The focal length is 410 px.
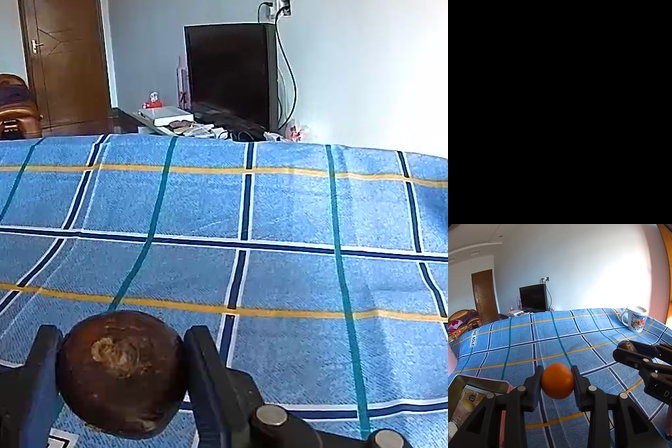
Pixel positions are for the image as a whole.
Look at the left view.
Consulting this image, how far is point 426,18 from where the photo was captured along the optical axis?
976 millimetres

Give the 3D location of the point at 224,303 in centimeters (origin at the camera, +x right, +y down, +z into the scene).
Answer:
(0.1, 5.2, 26.5)

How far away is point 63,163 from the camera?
1.266 feet

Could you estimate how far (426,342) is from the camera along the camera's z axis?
230 millimetres

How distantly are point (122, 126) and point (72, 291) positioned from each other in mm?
3835

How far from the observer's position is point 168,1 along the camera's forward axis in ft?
8.196

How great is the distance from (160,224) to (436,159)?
0.286 metres

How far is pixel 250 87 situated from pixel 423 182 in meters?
1.368

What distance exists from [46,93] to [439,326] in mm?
4402

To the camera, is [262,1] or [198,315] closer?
[198,315]

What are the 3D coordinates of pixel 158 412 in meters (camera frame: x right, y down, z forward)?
(-0.015, 0.050, 0.100)

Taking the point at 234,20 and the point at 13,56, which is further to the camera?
the point at 13,56

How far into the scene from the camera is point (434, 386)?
0.194 m

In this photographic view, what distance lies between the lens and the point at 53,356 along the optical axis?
0.097 m

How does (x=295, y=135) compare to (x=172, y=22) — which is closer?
(x=295, y=135)

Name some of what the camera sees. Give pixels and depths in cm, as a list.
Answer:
- dark brown round fruit (123,373): 10.1 cm

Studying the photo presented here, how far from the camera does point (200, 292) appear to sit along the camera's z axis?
0.899ft

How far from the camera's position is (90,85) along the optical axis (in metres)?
4.095
